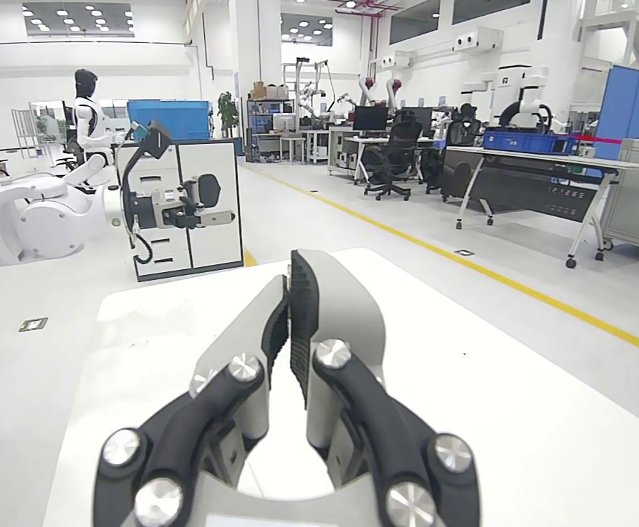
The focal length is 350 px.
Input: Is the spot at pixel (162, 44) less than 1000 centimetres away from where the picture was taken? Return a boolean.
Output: true
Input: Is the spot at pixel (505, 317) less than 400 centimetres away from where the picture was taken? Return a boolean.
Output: true
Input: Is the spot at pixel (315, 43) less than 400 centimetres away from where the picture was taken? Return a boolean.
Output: false
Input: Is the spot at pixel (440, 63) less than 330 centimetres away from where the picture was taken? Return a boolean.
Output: false
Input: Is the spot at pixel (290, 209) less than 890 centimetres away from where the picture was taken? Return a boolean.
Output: true
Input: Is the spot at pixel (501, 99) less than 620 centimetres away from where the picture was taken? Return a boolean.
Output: true
